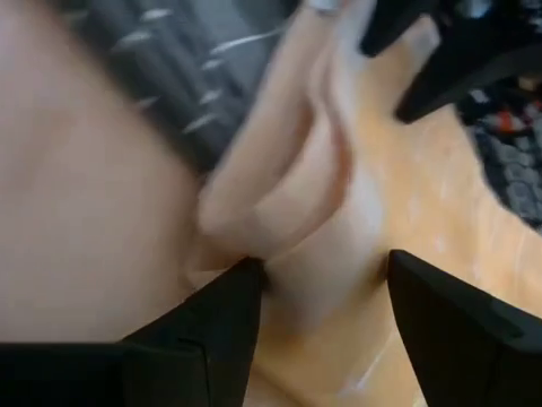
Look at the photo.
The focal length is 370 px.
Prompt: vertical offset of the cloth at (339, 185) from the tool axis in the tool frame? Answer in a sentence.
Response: For the arm to point straight at the cloth at (339, 185), its up/down shift in the gripper's frame is 2 cm up.

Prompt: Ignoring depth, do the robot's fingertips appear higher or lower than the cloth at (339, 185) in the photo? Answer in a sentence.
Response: The robot's fingertips are lower in the photo.

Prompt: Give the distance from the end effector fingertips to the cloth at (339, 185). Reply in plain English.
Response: Straight-line range from the fingertips to the cloth at (339, 185): 3 cm.

